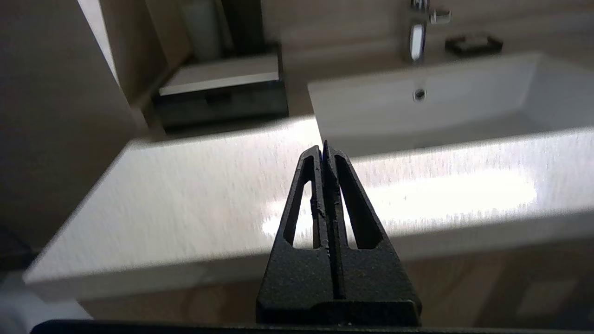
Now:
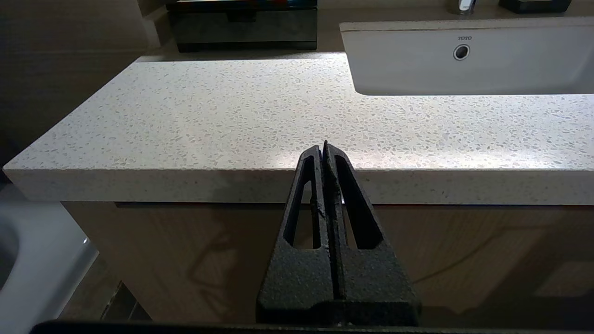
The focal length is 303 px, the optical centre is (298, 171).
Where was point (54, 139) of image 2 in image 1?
[63, 240]
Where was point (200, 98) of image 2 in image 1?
[190, 181]
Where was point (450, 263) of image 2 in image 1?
[432, 300]
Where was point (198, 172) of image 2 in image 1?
[196, 258]
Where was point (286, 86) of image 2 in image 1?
[265, 159]
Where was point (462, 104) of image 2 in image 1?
[418, 159]
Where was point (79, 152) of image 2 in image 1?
[88, 252]
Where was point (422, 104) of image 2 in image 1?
[384, 163]
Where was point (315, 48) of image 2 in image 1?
[287, 113]
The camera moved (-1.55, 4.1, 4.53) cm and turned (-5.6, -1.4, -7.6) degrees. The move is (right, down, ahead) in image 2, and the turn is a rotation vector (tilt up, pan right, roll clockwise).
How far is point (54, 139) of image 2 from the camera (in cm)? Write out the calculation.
Match in image 1: (63, 240)
Lens distortion: small
Corrected for the turn = (63, 240) rotated by (5.6, 1.4, 7.6) degrees = (72, 179)
Parallax in y = 179 − 139 = 40 px
Pixels from centre = 179 − 171 = 8 px
Depth = (focal length × move down − pixels from centre × move ahead) / parallax = (303 × 4.1 − 8 × 4.53) / 40 = (1242.3 − 36.24) / 40 = 1206.06 / 40 = 30.2 cm
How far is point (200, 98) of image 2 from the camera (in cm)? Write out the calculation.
Match in image 1: (190, 181)
Lens distortion: small
Corrected for the turn = (190, 181) rotated by (5.6, 1.4, 7.6) degrees = (199, 138)
Parallax in y = 138 − 98 = 40 px
Pixels from centre = 138 − 171 = -33 px
Depth = (focal length × move down − pixels from centre × move ahead) / parallax = (303 × 4.1 − (-33) × 4.53) / 40 = (1242.3 − (-149.49)) / 40 = 1391.79 / 40 = 34.8 cm
